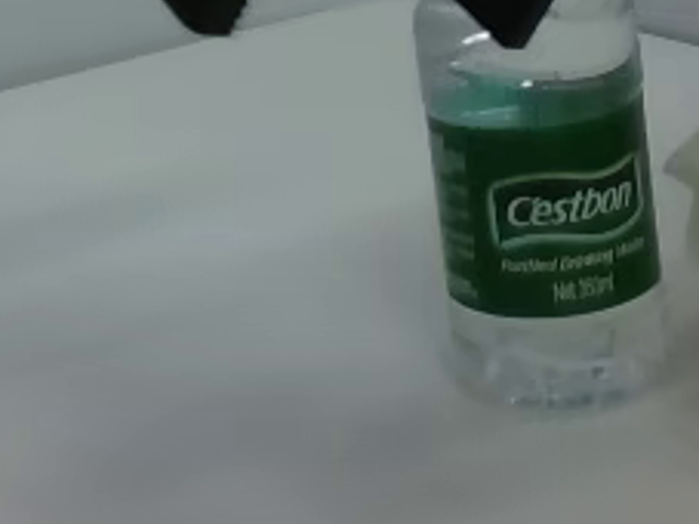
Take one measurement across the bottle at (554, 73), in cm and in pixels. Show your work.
True size ≈ 5.8 cm
Endpoints: (422, 88), (643, 63)
Size in pixels = √((643 − 422)² + (88 − 63)²) = 222 px
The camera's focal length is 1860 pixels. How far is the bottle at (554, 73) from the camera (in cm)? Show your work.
Depth = focal length × true size / size in pixels = 1860 × 5.8 / 222 = 48.6 cm
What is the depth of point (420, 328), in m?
0.571
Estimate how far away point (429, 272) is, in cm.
61.7
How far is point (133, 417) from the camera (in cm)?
53.8
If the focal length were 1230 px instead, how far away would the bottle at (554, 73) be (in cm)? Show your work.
Depth = focal length × true size / size in pixels = 1230 × 5.8 / 222 = 32.1 cm
